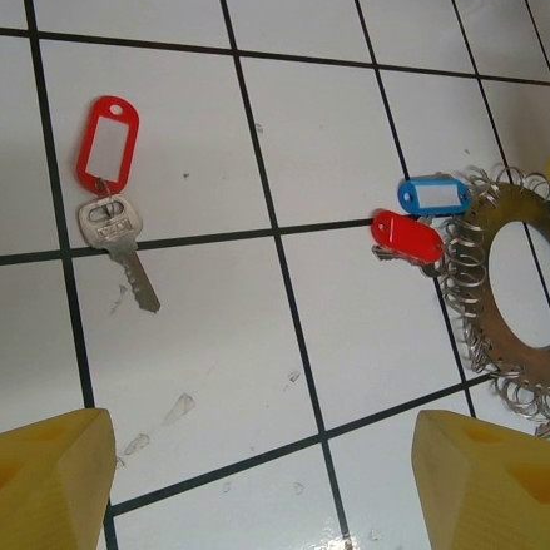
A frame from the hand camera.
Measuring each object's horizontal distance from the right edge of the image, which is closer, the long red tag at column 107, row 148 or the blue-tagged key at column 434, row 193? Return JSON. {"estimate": "the blue-tagged key"}
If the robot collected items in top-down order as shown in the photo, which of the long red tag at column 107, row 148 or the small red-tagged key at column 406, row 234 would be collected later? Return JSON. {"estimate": "the small red-tagged key"}
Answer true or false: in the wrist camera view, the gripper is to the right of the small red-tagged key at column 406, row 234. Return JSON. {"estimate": "false"}
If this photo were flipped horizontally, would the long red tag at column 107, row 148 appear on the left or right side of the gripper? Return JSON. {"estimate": "right"}
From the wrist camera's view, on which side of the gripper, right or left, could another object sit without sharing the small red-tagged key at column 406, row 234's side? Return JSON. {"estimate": "left"}
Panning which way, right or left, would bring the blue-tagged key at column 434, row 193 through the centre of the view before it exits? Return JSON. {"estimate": "right"}
